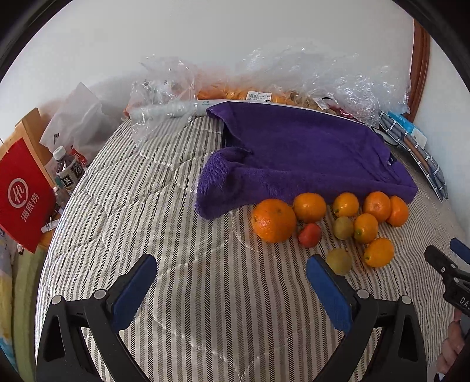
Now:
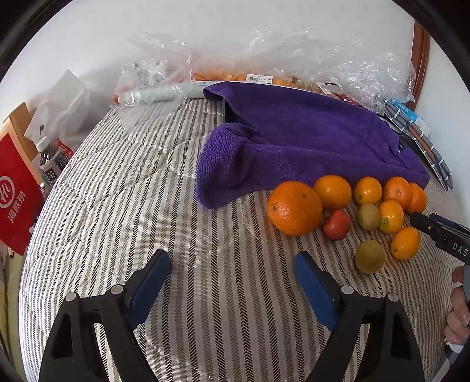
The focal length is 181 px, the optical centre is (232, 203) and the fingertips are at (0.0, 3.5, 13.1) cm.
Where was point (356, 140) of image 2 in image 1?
[346, 154]
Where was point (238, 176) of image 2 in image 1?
[229, 194]
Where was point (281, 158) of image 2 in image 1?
[265, 179]
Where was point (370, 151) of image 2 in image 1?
[359, 165]
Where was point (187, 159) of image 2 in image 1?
[191, 176]
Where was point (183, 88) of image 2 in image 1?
[188, 107]
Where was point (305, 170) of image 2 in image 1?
[286, 189]
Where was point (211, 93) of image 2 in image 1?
[213, 114]
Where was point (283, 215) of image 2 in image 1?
[261, 226]
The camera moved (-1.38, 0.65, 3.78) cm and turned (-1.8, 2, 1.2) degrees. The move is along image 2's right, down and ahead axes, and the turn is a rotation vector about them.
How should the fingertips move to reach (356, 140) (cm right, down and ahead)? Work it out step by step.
In image 1: (346, 154)
Lens distortion: too large to triangulate
Estimated depth ≈ 22.8 cm
Right of the camera ≈ 20.1 cm
Down from the camera ≈ -10.3 cm
From the fingertips = (right, down, depth) - fingertips = (20.1, -10.3, 22.8) - (0.0, 3.5, 13.1) = (20.1, -13.8, 9.7) cm
Would closing now pinch that exact spot? no
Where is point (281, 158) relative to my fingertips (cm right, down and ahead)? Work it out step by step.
In image 1: (265, 179)
Lens distortion: too large to triangulate
Estimated depth ≈ 14.0 cm
Right of the camera ≈ 4.0 cm
Down from the camera ≈ -3.7 cm
From the fingertips = (right, down, depth) - fingertips = (4.0, -3.7, 14.0) - (0.0, 3.5, 13.1) = (4.0, -7.2, 0.9) cm
Would closing now pinch that exact spot? no
